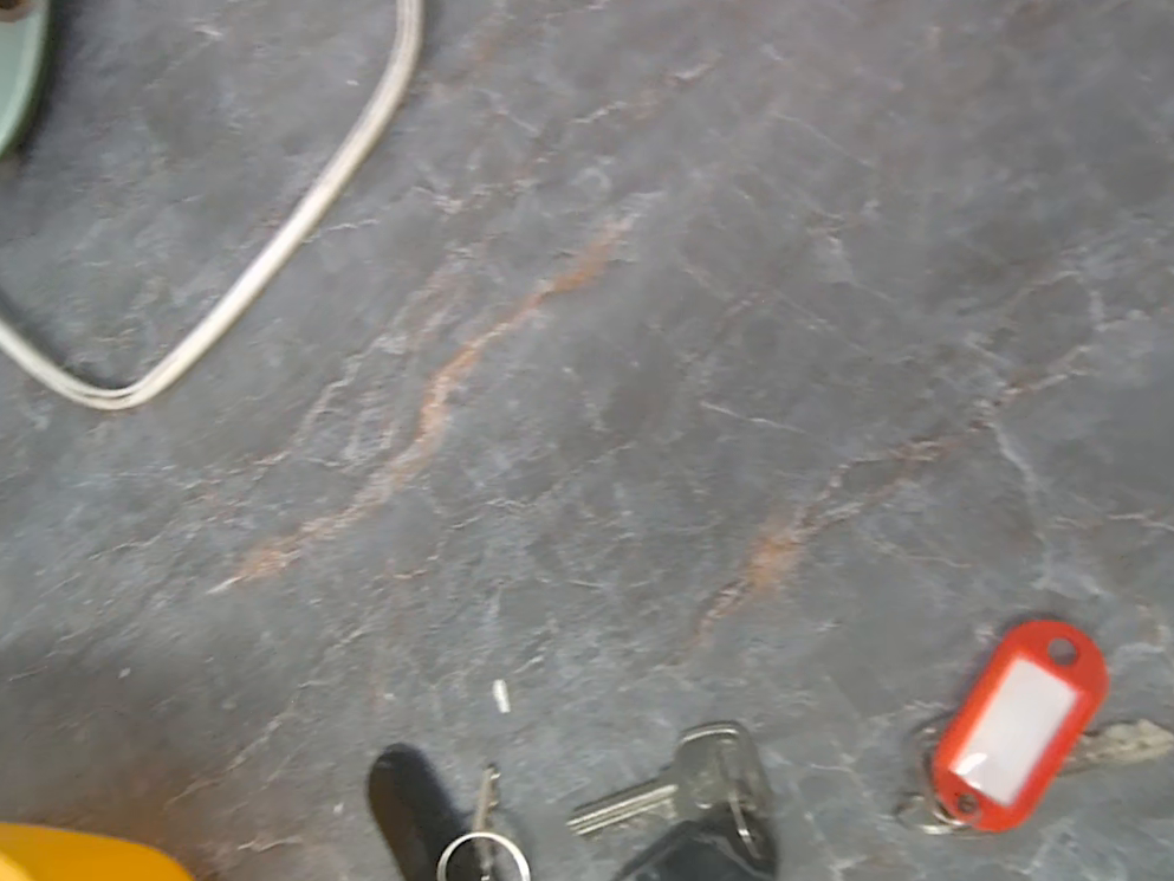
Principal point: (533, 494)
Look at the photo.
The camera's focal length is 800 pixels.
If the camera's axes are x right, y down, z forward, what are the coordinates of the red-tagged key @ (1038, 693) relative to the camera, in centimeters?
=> (12.1, 4.4, 18.5)
